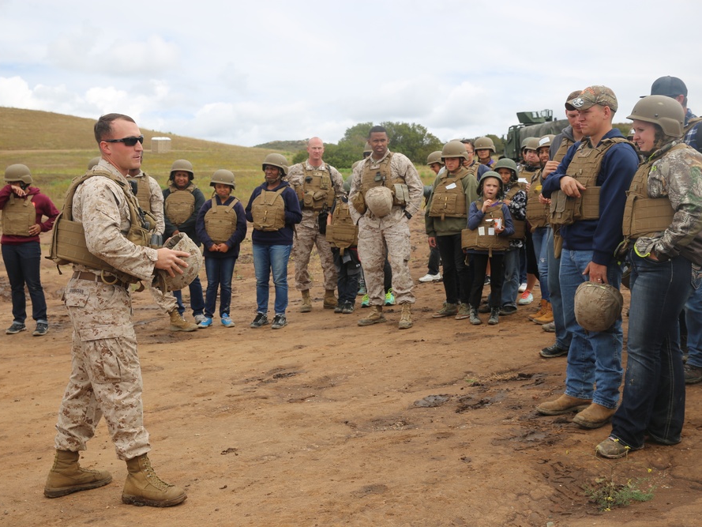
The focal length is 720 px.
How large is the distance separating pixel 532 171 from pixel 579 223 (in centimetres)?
433

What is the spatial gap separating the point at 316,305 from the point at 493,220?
13.4ft

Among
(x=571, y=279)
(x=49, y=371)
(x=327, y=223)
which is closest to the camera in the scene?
(x=571, y=279)

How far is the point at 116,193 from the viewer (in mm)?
4489

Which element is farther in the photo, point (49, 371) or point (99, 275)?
point (49, 371)

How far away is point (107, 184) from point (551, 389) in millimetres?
4032

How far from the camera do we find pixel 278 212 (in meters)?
9.80

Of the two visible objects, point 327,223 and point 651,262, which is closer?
point 651,262

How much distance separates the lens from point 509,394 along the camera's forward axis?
6.22m

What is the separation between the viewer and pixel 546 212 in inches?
314

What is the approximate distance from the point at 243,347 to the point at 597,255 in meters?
5.34

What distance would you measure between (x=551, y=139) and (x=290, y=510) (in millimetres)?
5938

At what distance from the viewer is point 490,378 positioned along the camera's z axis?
22.5 feet

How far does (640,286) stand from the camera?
4.55 m

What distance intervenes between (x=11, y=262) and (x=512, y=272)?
6983 mm

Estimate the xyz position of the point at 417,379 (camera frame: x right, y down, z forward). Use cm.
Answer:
(65, 114, 705)

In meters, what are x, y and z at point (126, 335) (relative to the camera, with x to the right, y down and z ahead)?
(-1.41, 0.45, 4.53)

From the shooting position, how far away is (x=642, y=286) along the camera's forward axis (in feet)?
14.9

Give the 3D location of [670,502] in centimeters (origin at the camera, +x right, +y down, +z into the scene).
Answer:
(181, 135, 403)

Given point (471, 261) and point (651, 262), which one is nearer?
point (651, 262)

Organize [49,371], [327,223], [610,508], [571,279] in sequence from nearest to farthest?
[610,508] → [571,279] → [49,371] → [327,223]

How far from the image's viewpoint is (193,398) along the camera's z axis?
698 centimetres

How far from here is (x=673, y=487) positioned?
423 centimetres
